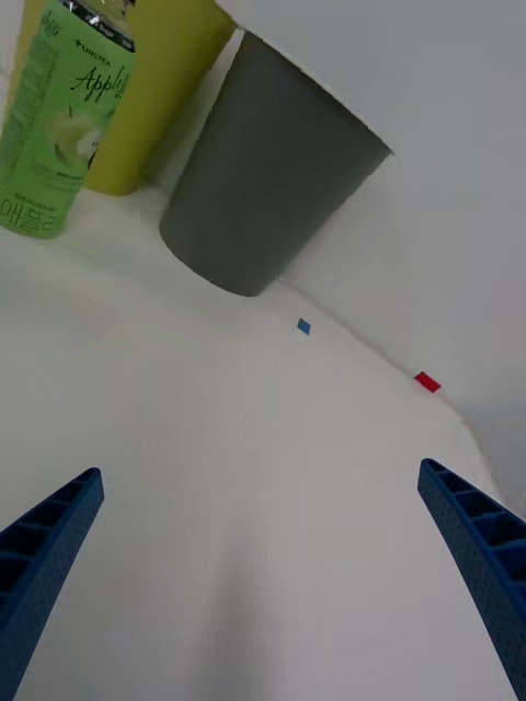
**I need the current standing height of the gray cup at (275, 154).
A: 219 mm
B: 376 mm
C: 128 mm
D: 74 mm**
A

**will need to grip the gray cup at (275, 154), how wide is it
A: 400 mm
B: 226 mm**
B

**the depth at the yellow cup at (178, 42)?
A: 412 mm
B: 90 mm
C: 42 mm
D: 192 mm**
A

